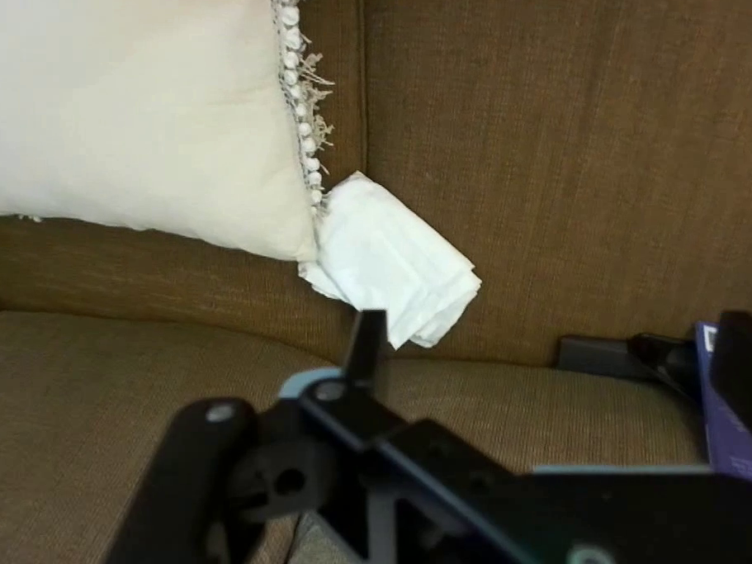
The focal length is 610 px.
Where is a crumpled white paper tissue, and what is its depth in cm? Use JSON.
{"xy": [399, 267], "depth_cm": 68.9}
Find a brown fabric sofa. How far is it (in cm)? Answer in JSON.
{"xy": [602, 158], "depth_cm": 62.0}
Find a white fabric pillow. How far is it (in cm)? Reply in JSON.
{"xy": [108, 109], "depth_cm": 56.8}
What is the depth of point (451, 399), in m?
0.67
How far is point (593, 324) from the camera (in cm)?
69.9
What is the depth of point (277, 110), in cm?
59.9
